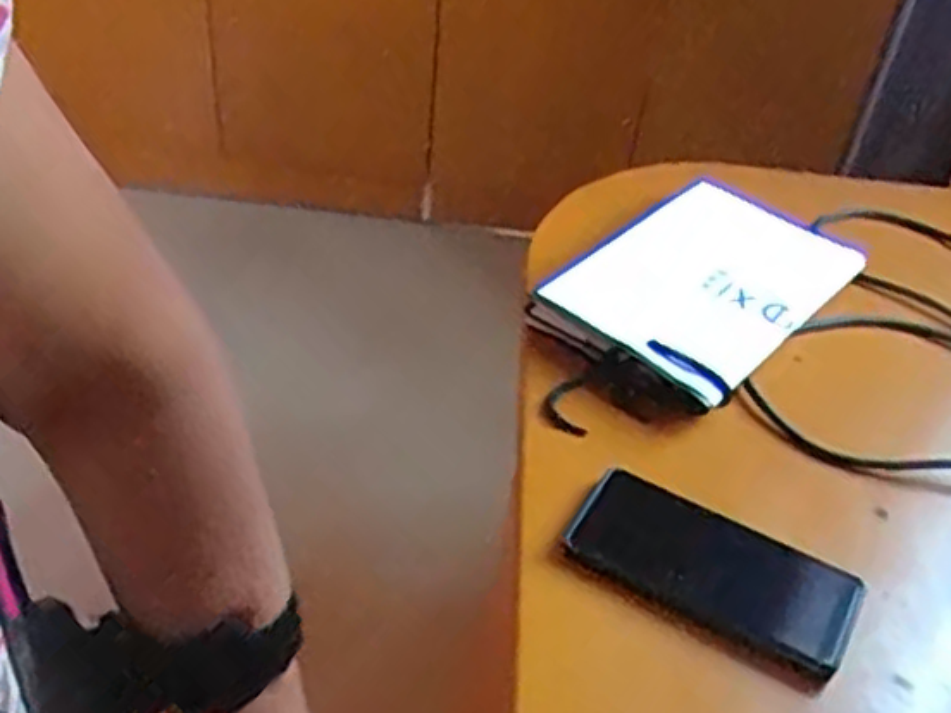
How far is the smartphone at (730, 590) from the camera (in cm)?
58.7
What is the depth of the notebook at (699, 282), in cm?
75.7
